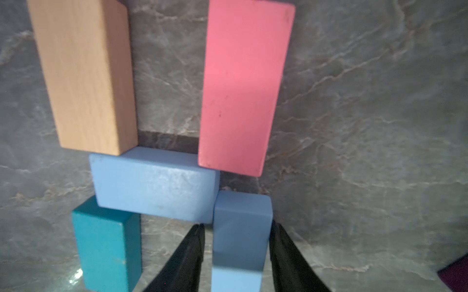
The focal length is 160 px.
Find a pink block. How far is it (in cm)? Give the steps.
Pixel: (249, 25)
Endpoints: (204, 80), (278, 90)
Apparent size = √((278 − 204)² + (90 − 80)²) = 75 px
True size ≈ 2.8 cm
Depth = focal length × true size ÷ apparent size = 160 × 2.8 ÷ 75 = 6.0 cm
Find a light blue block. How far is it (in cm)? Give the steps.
Pixel: (151, 181)
Endpoints: (91, 171), (217, 192)
Apparent size = √((217 − 91)² + (192 − 171)²) = 128 px
True size ≈ 6.2 cm
Depth = focal length × true size ÷ apparent size = 160 × 6.2 ÷ 128 = 7.8 cm
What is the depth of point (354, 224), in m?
0.09
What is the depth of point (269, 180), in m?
0.09
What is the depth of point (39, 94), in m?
0.09
